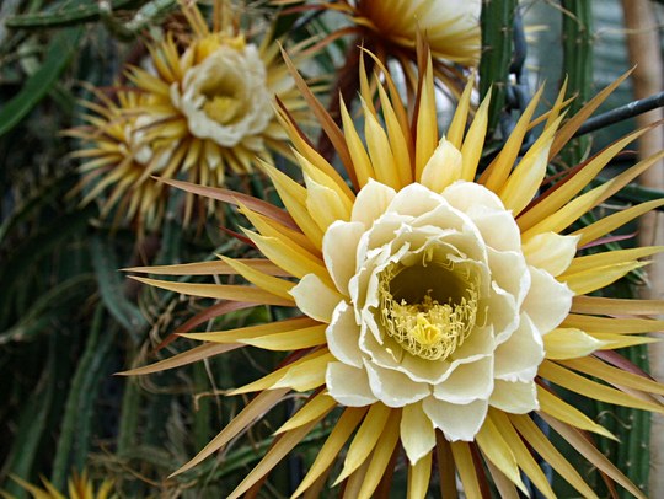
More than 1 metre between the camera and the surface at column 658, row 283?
No.
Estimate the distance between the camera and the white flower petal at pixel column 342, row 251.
Approximately 0.647 metres.
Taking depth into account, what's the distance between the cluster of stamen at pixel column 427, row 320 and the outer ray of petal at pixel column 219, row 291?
Approximately 0.118 metres.
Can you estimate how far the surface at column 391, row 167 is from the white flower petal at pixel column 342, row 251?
Approximately 0.063 metres.
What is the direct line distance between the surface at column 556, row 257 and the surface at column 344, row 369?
Approximately 0.129 metres.
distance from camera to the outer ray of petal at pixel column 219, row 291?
Approximately 0.666 metres.
